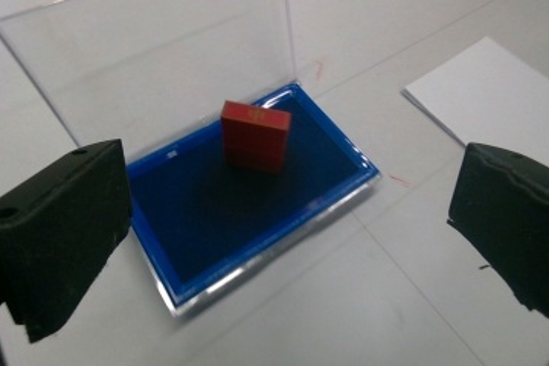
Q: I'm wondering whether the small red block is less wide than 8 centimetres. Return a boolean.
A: true
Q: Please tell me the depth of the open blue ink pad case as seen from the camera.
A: 18 centimetres
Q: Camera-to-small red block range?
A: 16 centimetres
